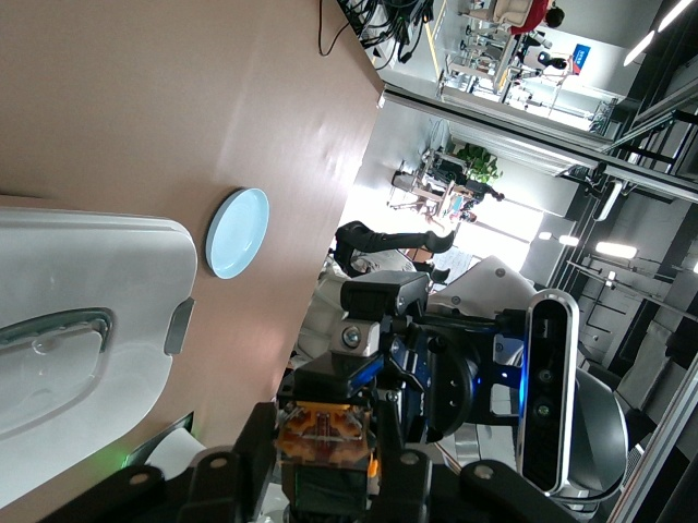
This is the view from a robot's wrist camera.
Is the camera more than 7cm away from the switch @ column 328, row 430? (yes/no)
yes
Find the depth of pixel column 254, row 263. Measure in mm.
Estimated at 974mm.
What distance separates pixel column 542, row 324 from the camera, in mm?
The camera is 235mm from pixel column 542, row 324.
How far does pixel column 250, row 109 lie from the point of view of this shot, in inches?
It's roughly 28.6in from the lens.
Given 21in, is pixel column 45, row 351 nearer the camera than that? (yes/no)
yes
